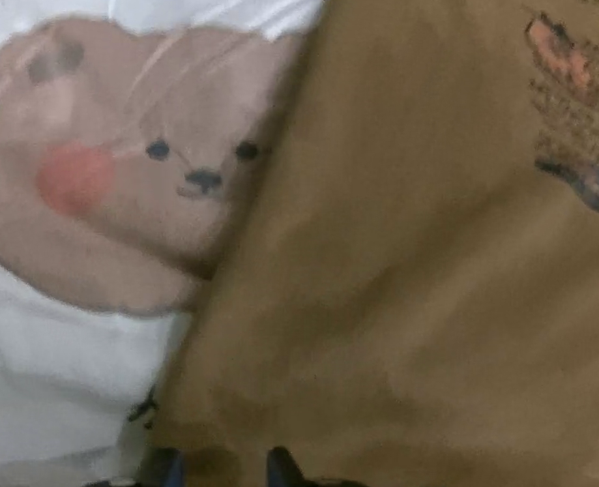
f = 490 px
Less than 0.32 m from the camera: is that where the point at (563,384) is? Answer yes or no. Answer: yes
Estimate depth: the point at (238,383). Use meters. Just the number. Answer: 0.176
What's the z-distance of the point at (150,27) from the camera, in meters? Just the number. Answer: 0.230
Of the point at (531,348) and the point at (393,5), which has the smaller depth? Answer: point at (531,348)
